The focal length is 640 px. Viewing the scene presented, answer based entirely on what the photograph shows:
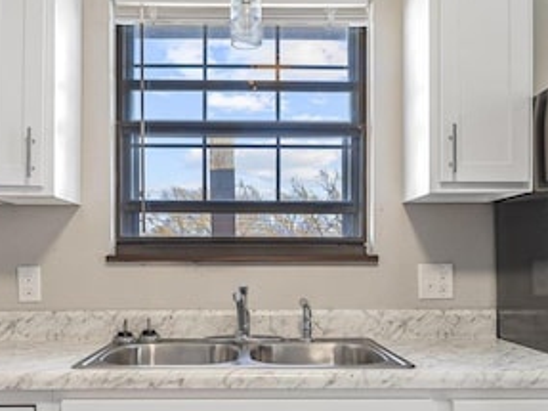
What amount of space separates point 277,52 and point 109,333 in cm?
118

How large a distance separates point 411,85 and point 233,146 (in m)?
0.66

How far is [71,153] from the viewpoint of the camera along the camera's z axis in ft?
6.94

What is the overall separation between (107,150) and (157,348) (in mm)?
720

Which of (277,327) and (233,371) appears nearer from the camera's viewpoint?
(233,371)

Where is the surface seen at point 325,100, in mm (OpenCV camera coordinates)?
(186, -377, 2407)

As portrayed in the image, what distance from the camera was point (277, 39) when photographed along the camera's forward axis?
95.1 inches

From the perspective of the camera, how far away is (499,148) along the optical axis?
6.52ft

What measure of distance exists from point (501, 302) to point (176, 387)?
125 cm

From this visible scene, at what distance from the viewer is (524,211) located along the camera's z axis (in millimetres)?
2080

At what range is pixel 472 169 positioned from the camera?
198cm

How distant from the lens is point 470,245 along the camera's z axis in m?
2.29

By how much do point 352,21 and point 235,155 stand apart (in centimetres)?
63

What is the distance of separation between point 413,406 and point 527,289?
69cm

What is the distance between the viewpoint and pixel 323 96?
241 cm

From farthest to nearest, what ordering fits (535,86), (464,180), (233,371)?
(535,86) → (464,180) → (233,371)

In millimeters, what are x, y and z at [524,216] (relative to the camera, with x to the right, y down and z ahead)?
(794, 43, 2078)

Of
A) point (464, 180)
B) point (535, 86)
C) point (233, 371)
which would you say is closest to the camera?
point (233, 371)

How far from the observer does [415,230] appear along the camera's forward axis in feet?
7.49

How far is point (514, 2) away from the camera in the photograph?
6.64ft

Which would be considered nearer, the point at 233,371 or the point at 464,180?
the point at 233,371

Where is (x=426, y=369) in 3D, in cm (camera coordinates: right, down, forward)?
(38, 42, 159)

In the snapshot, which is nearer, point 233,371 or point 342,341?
point 233,371
